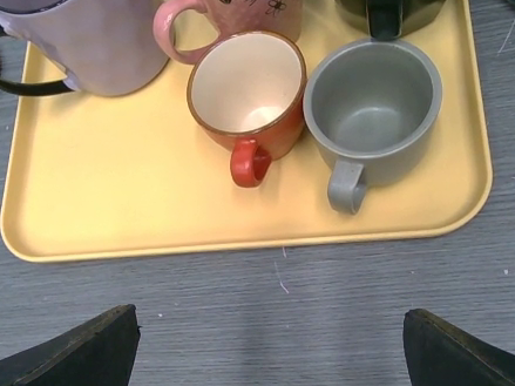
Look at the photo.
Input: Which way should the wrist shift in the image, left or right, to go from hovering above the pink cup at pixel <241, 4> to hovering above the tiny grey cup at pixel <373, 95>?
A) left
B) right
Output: B
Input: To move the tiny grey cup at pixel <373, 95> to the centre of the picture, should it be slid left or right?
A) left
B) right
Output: A
